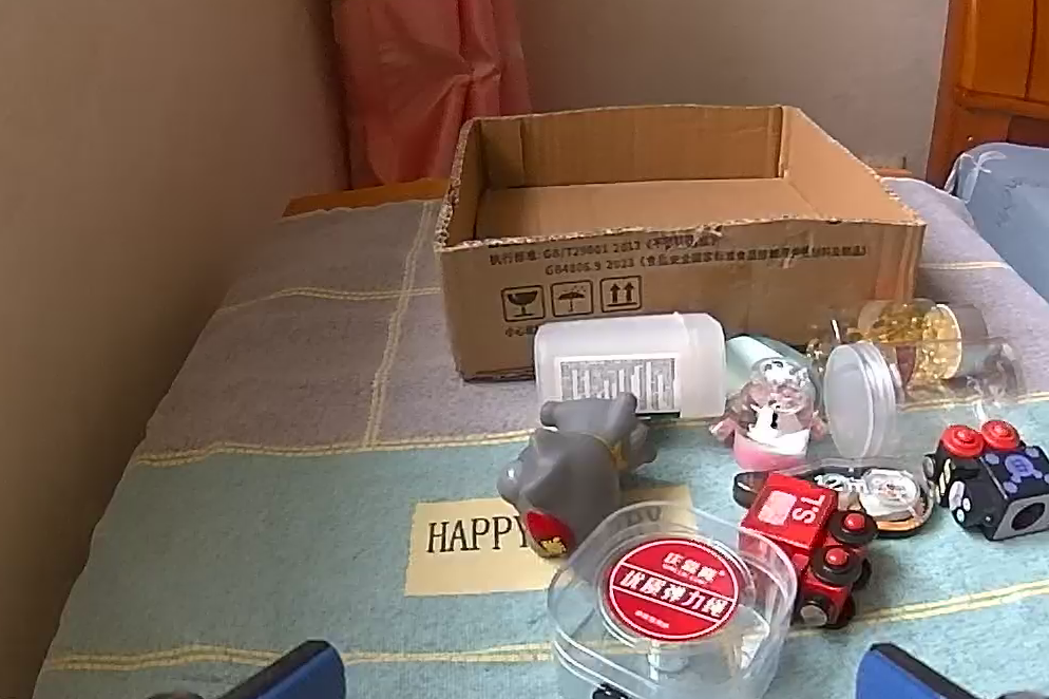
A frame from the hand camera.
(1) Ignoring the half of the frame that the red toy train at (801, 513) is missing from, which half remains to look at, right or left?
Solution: right
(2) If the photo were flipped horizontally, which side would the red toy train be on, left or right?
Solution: left
